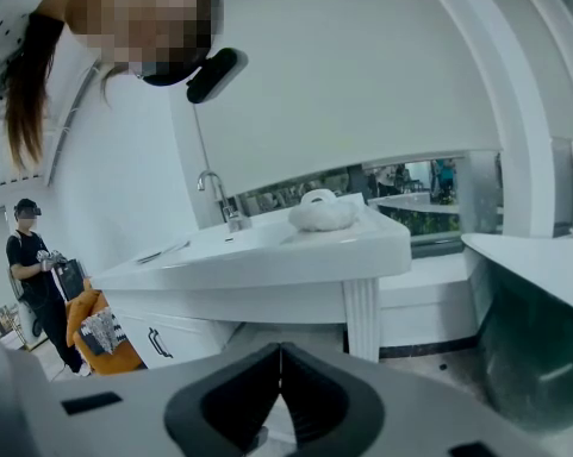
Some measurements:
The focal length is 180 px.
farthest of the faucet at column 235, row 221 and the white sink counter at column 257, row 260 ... faucet
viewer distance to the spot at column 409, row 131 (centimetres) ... 65.0
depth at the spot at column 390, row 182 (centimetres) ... 127.1
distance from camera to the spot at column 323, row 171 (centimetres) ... 81.8
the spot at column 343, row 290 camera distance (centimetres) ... 22.9
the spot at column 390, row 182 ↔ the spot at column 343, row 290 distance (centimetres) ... 134.1
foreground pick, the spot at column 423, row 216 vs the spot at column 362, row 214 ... spot at column 362, row 214
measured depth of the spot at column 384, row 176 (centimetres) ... 127.6
